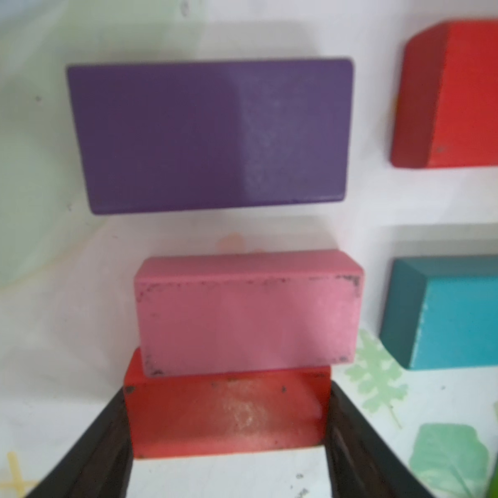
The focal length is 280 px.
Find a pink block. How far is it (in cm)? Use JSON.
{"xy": [234, 312], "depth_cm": 7.3}
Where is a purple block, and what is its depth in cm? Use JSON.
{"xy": [198, 135], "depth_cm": 6.2}
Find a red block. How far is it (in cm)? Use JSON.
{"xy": [192, 416], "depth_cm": 8.2}
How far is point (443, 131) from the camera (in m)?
0.065
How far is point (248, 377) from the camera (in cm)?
7.9
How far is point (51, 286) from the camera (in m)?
0.084
